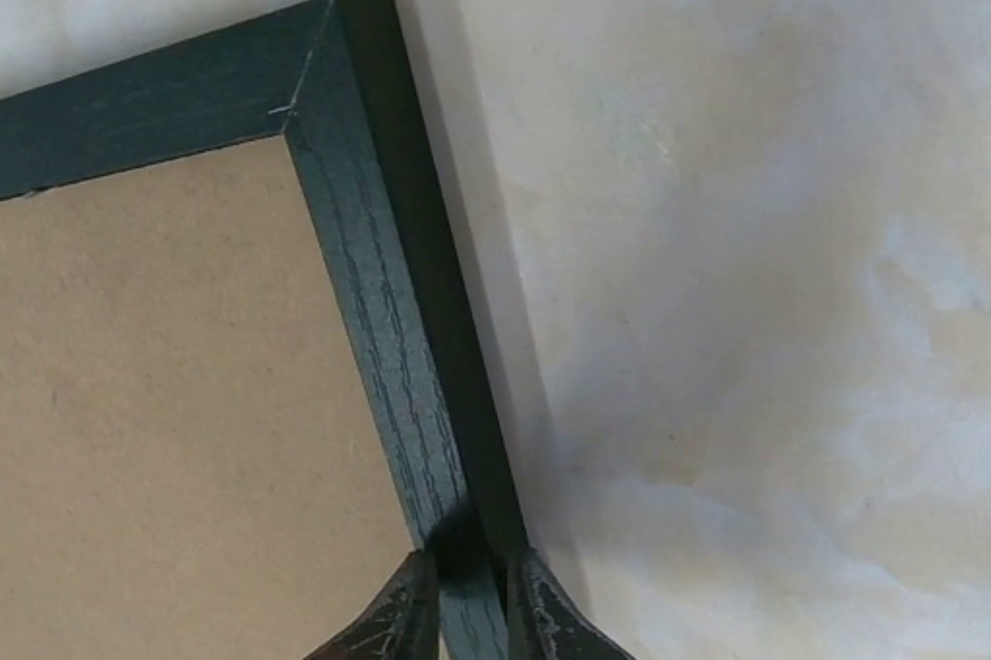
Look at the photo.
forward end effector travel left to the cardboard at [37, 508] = 44 millimetres.
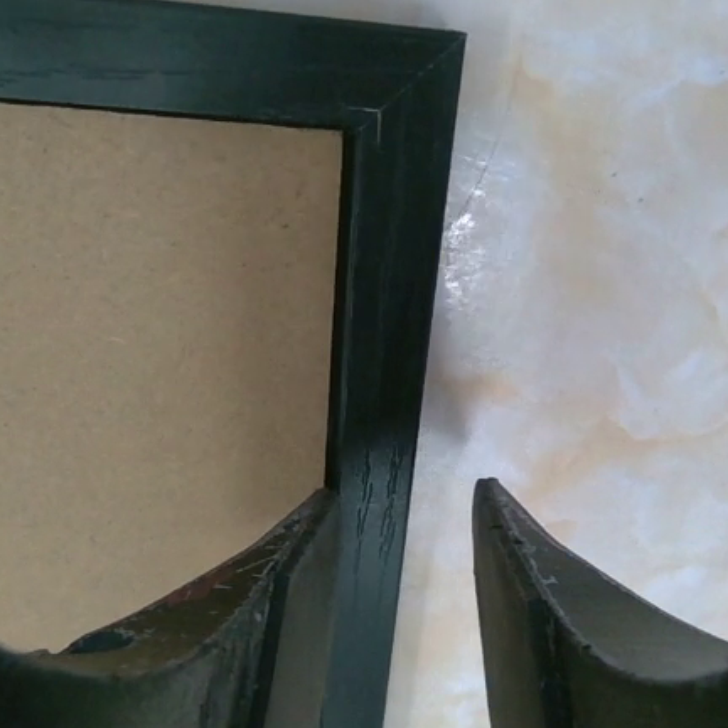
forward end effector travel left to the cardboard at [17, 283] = 15 millimetres.
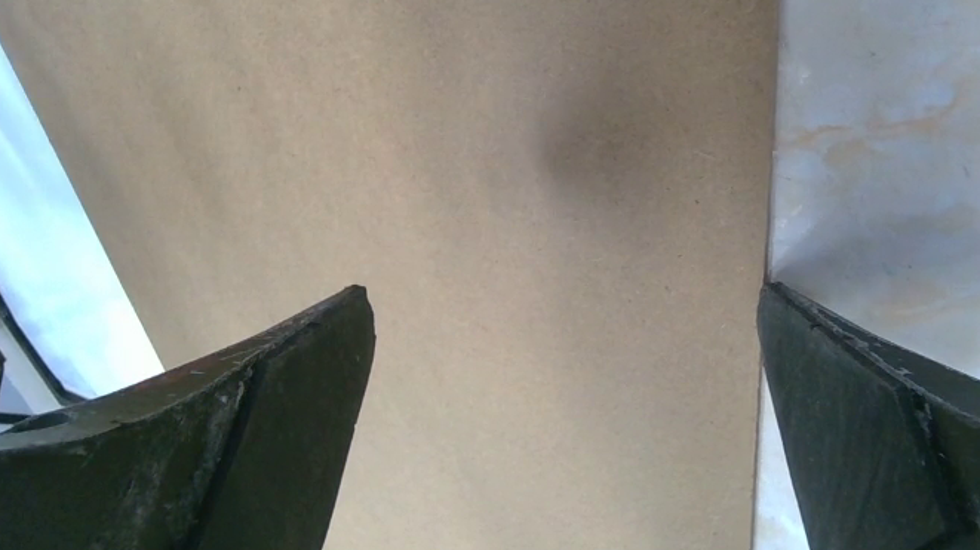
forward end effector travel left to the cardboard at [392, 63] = 65 millimetres.
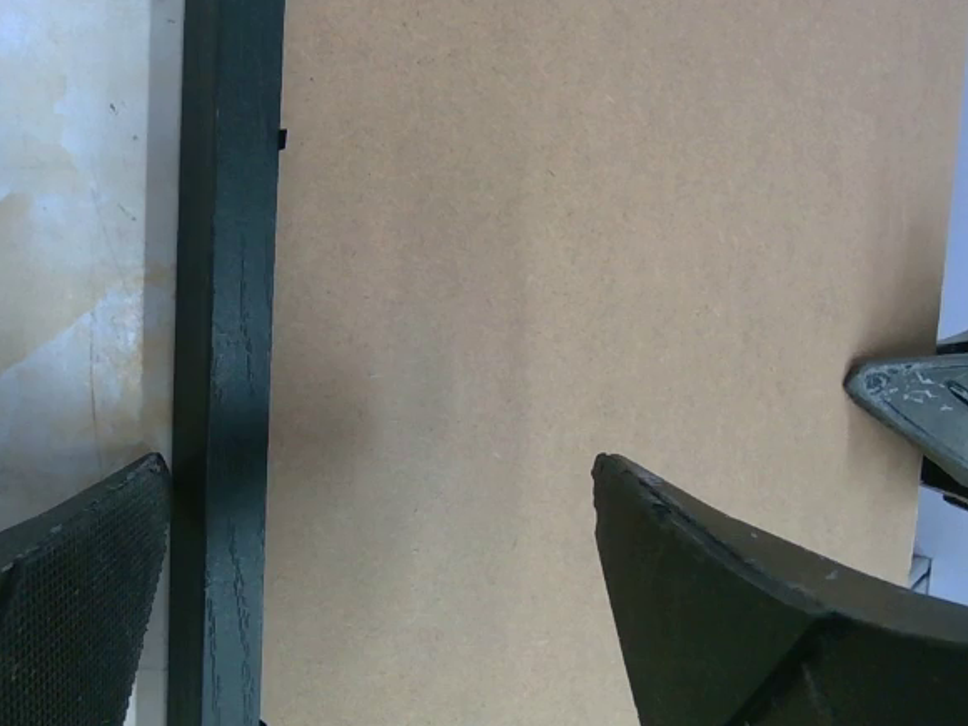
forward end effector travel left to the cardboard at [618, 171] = 101 millimetres.
